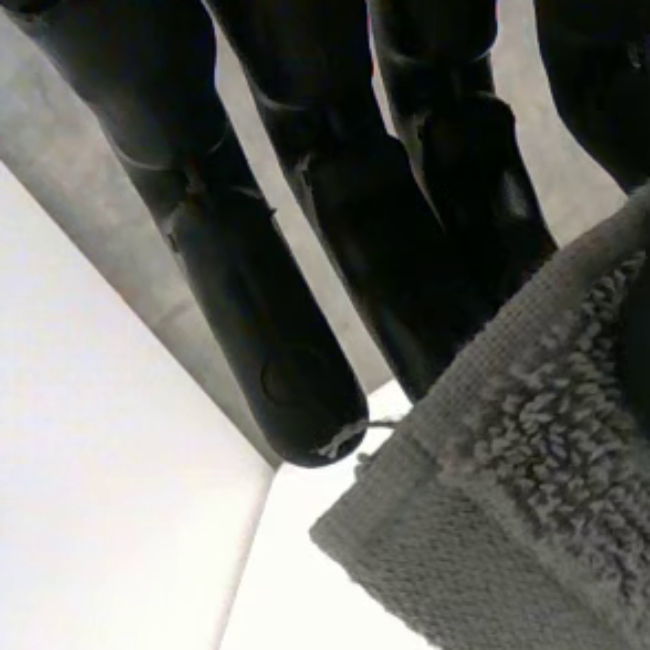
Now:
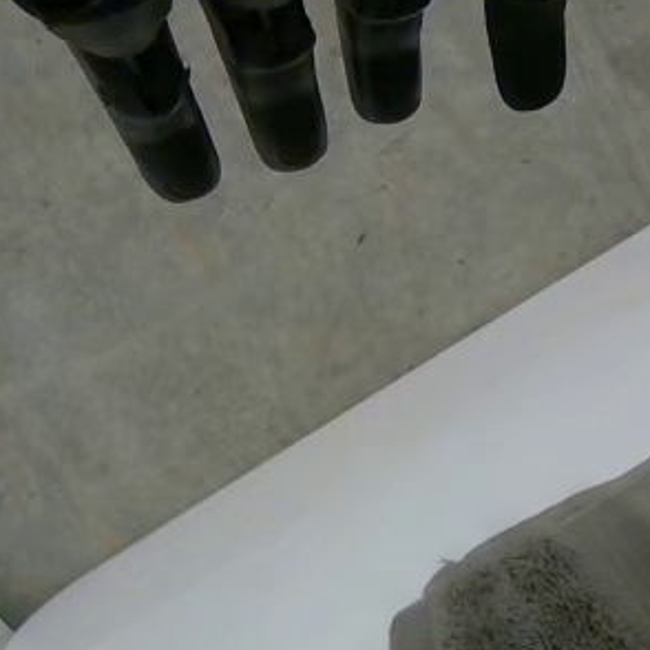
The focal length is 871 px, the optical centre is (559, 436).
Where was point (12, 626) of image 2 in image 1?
[273, 466]
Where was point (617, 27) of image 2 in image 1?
out of view
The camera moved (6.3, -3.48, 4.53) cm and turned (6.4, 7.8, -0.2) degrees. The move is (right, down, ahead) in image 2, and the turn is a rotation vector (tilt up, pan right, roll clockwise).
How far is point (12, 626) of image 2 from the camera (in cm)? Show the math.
In image 1: (273, 466)
Lens distortion: too large to triangulate
Depth ≈ 60.8 cm
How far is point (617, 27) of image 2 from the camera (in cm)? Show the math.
In image 1: out of view, so can't triangulate
Depth ≈ 62.3 cm
